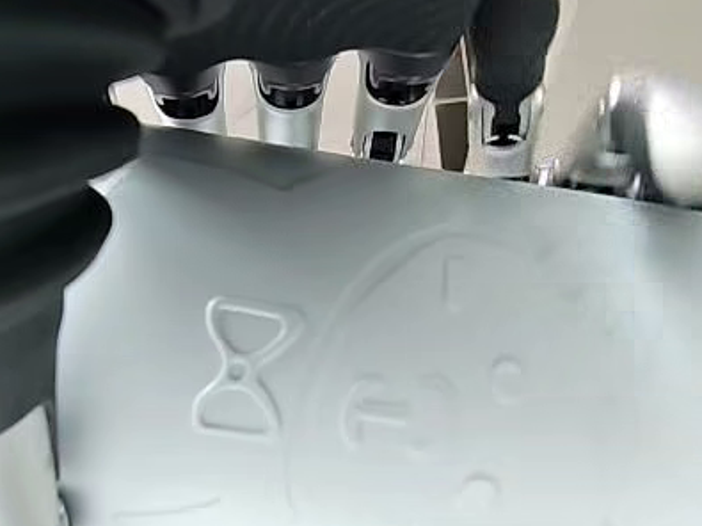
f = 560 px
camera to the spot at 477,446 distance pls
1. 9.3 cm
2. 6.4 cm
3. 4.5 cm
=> 1. 9.3 cm
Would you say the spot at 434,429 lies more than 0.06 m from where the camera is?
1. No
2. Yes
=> 2. Yes
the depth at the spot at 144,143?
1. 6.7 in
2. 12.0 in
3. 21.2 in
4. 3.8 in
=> 4. 3.8 in
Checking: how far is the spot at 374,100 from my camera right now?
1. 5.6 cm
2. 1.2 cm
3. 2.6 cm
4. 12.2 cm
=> 4. 12.2 cm
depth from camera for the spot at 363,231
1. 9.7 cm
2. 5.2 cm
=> 1. 9.7 cm
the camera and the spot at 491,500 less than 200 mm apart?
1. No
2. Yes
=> 2. Yes
